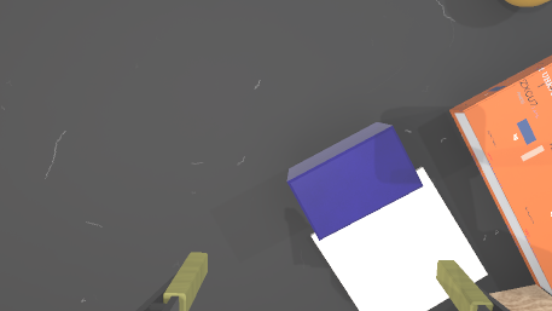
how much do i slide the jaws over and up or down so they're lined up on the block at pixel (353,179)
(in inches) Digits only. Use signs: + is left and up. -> [-0.9, +0.3]
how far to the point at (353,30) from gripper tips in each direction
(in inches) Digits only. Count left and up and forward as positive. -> [-1.1, +3.7, +6.1]
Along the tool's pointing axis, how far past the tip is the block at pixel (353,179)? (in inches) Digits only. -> 3.9
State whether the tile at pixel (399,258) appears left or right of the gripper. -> right
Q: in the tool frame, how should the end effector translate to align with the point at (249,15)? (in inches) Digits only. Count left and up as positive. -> [+1.6, +4.1]
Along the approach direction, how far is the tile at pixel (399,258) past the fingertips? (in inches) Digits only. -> 5.6
